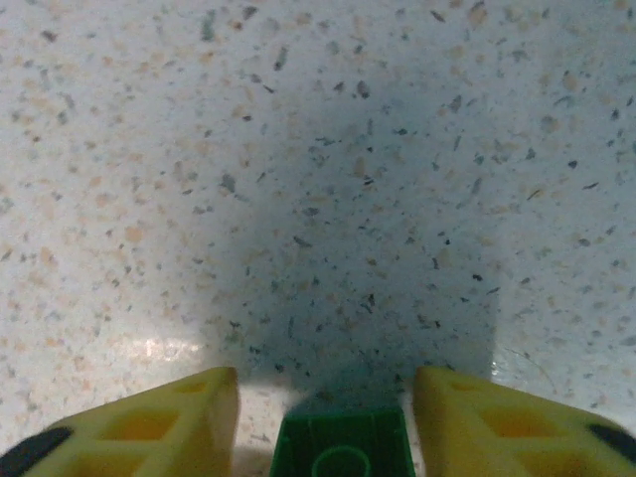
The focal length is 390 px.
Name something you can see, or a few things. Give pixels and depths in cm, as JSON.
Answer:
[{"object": "green lego", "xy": [343, 448], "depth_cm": 8.8}]

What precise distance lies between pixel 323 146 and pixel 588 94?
5.4cm

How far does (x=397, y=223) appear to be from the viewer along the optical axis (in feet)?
0.282

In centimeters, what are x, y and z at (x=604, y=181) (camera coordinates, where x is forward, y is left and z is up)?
(8.0, -5.9, 1.3)

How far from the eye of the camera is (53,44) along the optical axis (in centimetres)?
8.2

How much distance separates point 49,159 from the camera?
8.9 cm

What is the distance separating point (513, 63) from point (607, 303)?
0.187ft

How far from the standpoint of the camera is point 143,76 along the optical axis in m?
0.082

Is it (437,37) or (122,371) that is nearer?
(437,37)

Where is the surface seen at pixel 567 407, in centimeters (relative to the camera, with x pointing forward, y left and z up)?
(6.9, -4.4, -3.0)

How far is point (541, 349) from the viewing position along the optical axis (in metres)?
0.091

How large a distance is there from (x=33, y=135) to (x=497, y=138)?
0.336 ft

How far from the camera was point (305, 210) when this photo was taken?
87 millimetres

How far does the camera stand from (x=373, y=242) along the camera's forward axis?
88mm

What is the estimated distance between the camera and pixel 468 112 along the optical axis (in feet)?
0.259

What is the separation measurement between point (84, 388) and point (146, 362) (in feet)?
0.068
